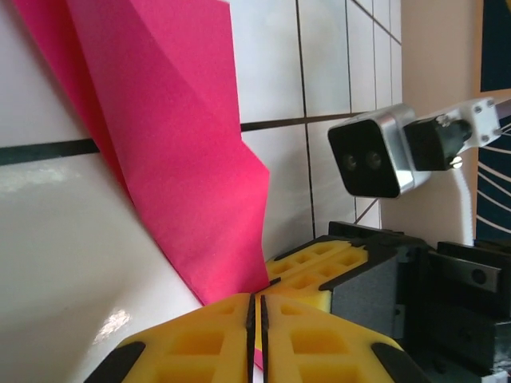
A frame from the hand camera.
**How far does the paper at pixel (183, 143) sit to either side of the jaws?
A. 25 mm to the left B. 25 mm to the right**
A. 25 mm to the left

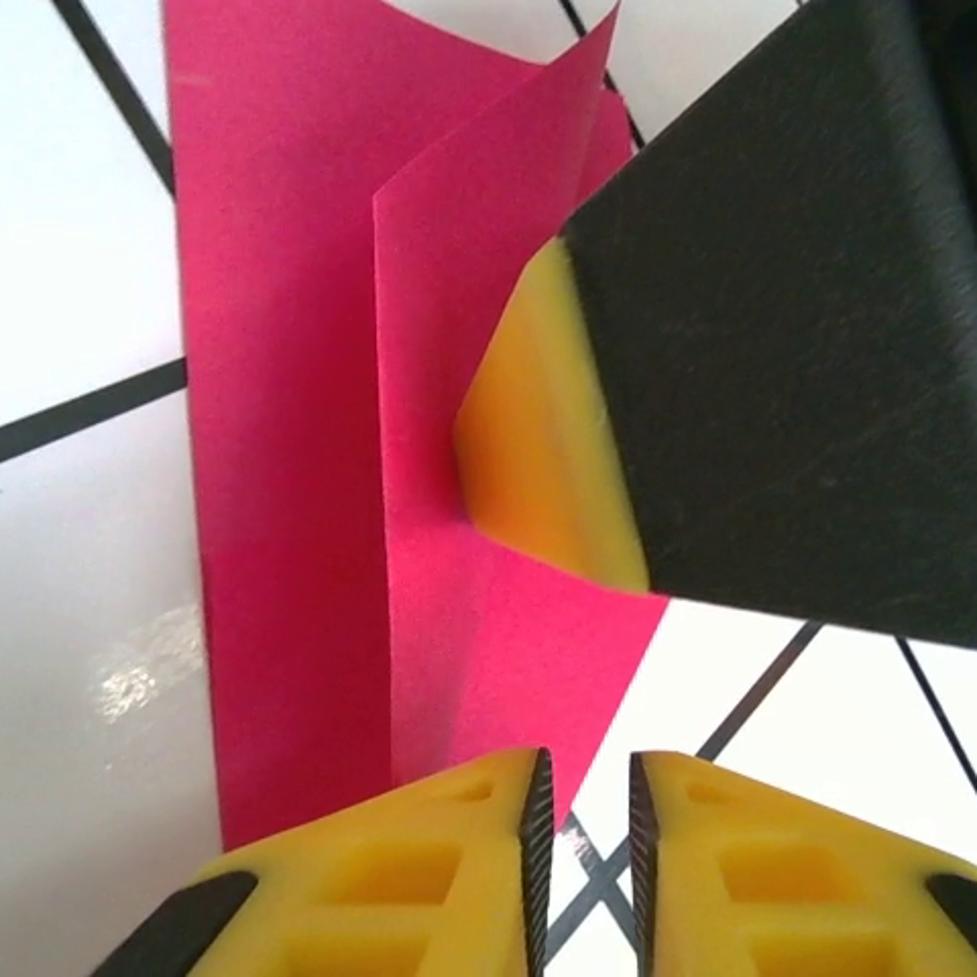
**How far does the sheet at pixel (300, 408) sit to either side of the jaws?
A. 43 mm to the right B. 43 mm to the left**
B. 43 mm to the left

